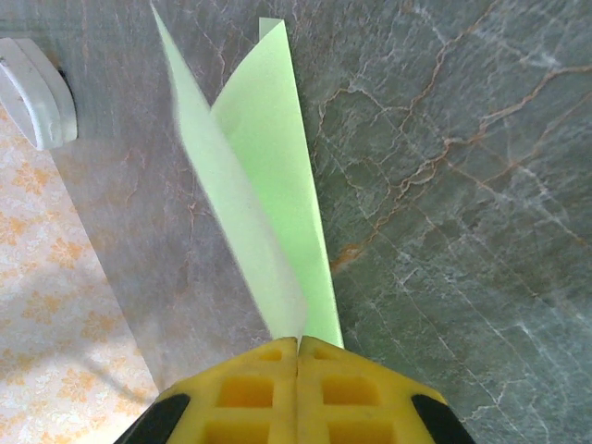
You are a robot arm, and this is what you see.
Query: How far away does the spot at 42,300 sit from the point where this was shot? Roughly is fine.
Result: 572 mm
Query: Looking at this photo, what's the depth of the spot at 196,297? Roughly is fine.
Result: 277 mm
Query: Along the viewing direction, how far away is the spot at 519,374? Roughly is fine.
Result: 98 mm
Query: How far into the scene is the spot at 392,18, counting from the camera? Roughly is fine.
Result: 90 mm
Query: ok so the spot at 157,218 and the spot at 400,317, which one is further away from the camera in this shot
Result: The spot at 157,218
